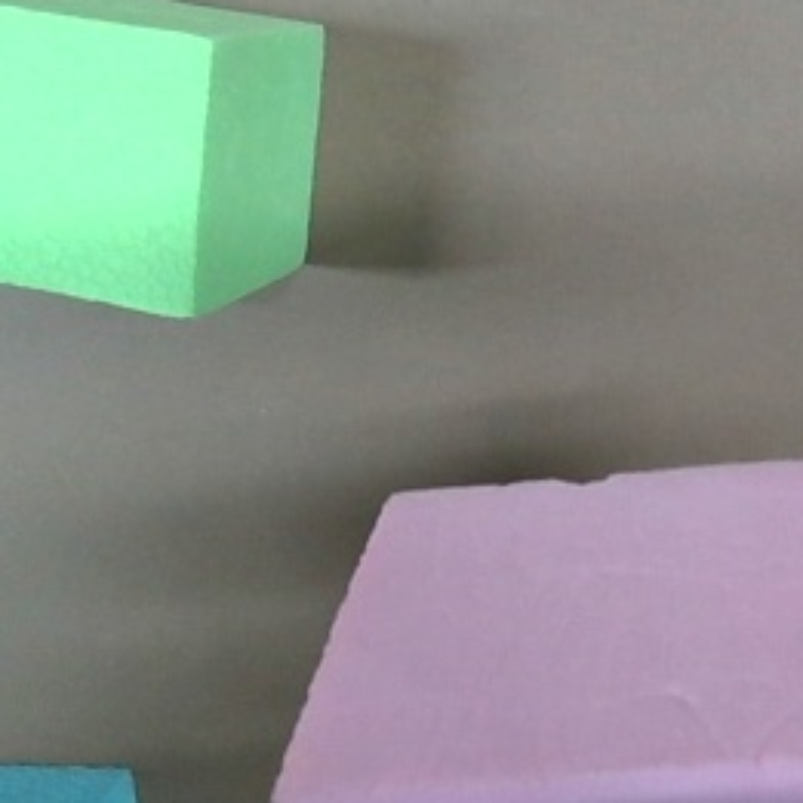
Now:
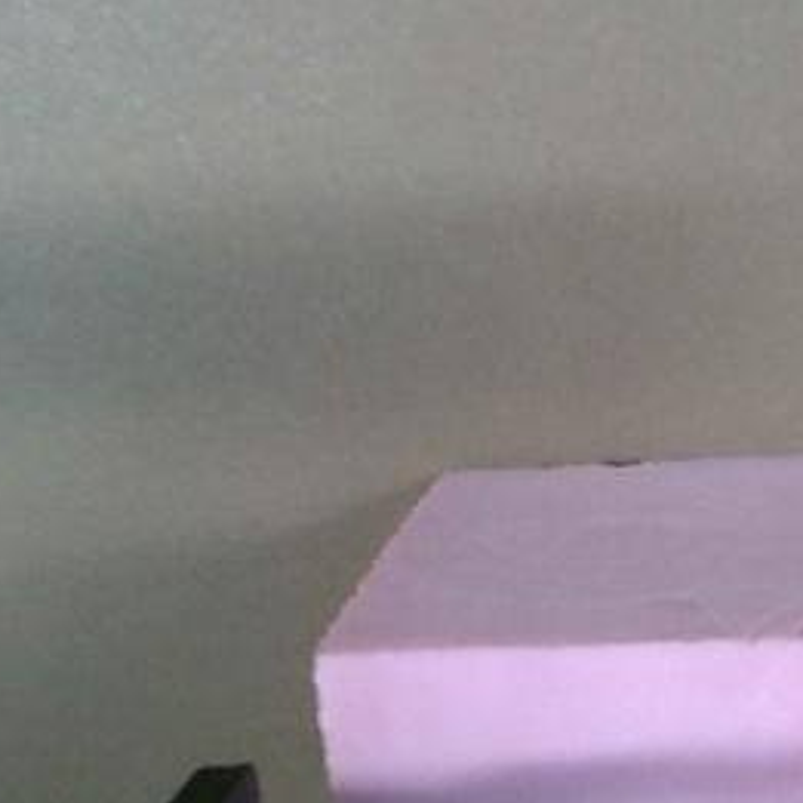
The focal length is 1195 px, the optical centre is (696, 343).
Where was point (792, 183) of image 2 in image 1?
out of view
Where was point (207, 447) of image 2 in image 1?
out of view
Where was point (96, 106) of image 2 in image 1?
out of view
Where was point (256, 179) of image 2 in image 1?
out of view
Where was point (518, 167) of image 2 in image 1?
out of view
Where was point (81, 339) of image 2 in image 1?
out of view
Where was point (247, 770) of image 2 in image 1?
on the gripper
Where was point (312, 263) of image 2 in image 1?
out of view
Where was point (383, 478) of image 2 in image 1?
out of view
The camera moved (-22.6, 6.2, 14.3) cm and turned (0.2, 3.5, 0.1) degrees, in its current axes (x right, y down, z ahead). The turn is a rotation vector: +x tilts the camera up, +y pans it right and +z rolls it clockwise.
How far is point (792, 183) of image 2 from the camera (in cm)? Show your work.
In image 1: out of view, so can't triangulate
Depth by eye ≈ 17.0 cm
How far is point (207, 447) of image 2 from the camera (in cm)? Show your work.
In image 1: out of view, so can't triangulate
Depth by eye ≈ 18.3 cm
